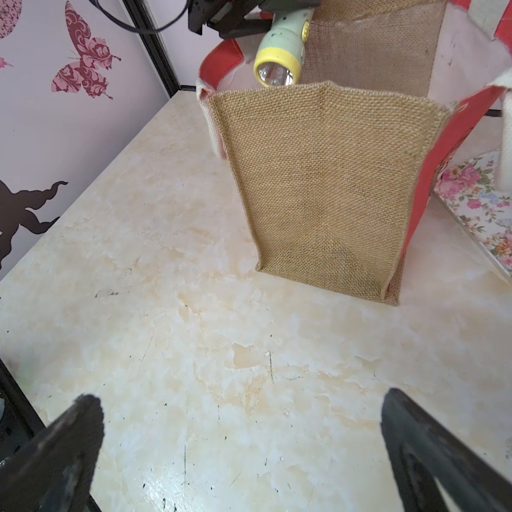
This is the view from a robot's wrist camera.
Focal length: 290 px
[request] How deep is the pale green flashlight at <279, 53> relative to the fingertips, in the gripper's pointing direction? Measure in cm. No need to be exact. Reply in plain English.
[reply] Moving straight along its axis, the tool tip reaches the level of the pale green flashlight at <279, 53> after 25 centimeters.
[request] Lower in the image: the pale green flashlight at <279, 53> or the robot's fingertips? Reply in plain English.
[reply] The robot's fingertips are lower in the image.
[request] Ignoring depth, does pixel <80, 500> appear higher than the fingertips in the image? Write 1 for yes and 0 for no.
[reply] 0.
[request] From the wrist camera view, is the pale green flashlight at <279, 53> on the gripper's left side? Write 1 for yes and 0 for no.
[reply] 0
